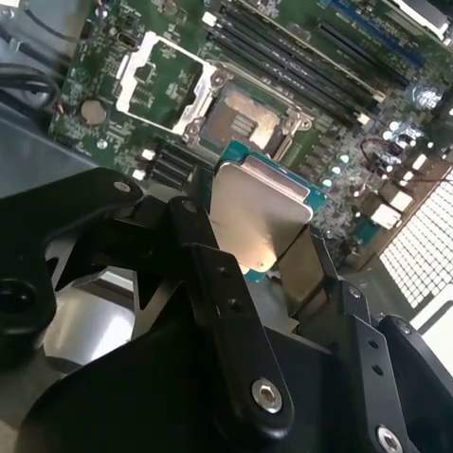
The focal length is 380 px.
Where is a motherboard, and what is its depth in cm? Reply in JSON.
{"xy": [296, 80], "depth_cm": 30.6}
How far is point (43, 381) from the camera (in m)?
0.060
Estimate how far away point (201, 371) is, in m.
0.071
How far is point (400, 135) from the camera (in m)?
0.329
